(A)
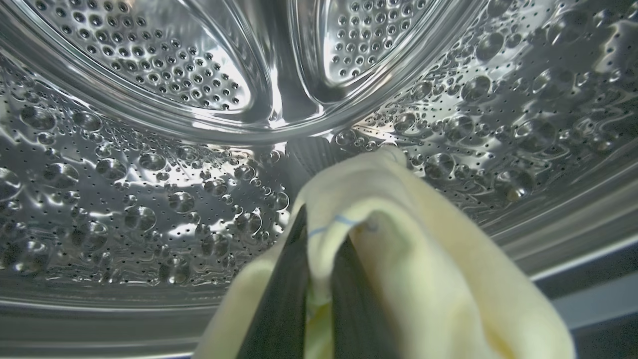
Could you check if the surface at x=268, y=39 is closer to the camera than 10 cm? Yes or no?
No.
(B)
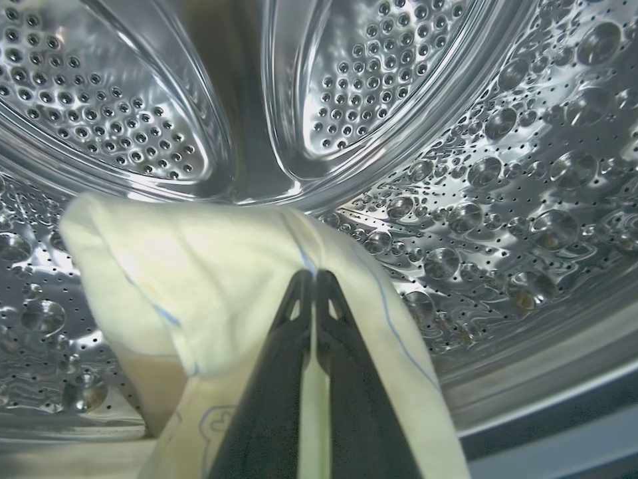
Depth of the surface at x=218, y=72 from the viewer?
26.8 cm.
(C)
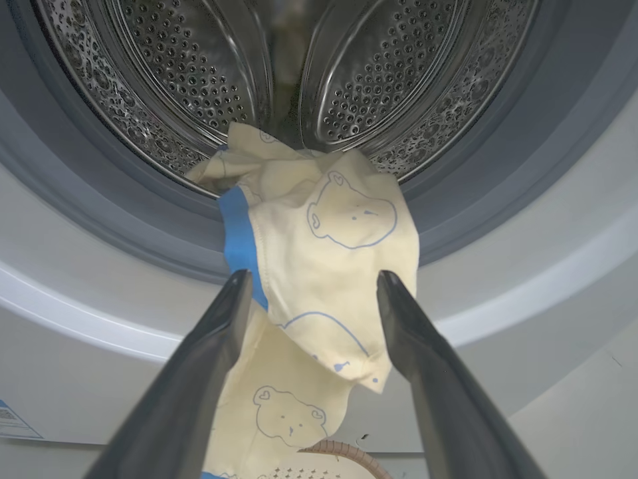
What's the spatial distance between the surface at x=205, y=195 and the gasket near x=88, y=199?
9.7 cm.
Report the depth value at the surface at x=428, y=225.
21.3 cm.
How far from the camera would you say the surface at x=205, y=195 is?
26.4 cm.
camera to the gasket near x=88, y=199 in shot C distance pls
17.4 cm.
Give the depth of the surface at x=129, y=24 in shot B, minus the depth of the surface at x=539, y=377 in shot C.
-8.5 cm.
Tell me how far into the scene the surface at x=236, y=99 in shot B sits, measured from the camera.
28.7 cm.
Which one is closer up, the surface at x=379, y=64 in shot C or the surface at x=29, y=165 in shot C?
The surface at x=29, y=165 in shot C.
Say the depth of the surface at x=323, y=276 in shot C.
20.1 cm.
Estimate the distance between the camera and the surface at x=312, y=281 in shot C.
20.1 cm.
